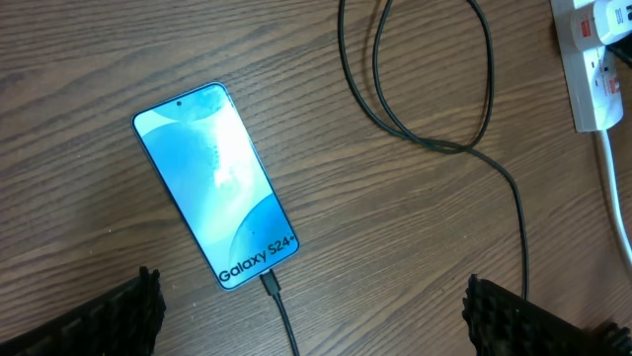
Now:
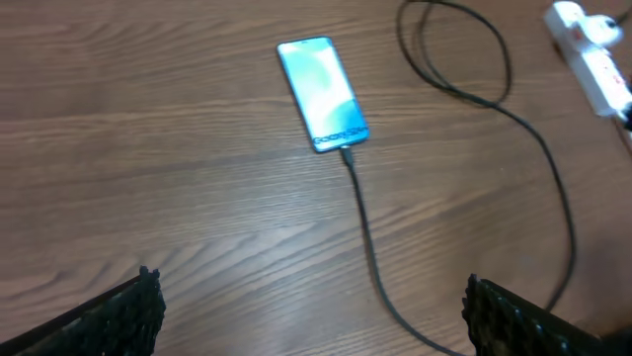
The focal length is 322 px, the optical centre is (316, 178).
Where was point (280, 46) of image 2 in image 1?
[139, 121]
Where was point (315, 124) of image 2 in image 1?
[218, 251]
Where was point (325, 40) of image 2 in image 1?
[217, 89]
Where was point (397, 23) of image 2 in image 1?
[338, 22]
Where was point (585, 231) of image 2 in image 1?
[537, 283]
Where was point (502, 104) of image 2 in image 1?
[476, 145]
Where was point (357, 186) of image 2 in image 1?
[287, 318]
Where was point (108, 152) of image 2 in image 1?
out of view
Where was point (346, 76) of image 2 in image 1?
[258, 155]
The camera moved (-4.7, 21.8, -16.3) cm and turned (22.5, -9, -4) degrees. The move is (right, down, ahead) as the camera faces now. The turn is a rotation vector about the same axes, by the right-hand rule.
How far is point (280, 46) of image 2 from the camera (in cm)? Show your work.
Match in image 1: (139, 121)
Lens distortion: small
With the camera's turn undone = (139, 121) rotated by (-22.5, 9, 4) degrees = (200, 239)
Disparity in y = 239 - 46 = 193 px
Pixels from centre = 239 - 178 = 61 px
Depth = (focal length * move down - pixels from centre * move ahead) / disparity = (322 * 21.8 - 61 * (-16.3)) / 193 = (7019.6 - (-994.3)) / 193 = 8013.9 / 193 = 41.5 cm
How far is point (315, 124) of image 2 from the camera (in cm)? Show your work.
Match in image 1: (218, 251)
Lens distortion: small
With the camera's turn undone = (218, 251) rotated by (-22.5, 9, 4) degrees = (249, 392)
Disparity in y = 392 - 124 = 268 px
Pixels from centre = 392 - 178 = 214 px
Depth = (focal length * move down - pixels from centre * move ahead) / disparity = (322 * 21.8 - 214 * (-16.3)) / 268 = (7019.6 - (-3488.2)) / 268 = 10507.8 / 268 = 39.2 cm
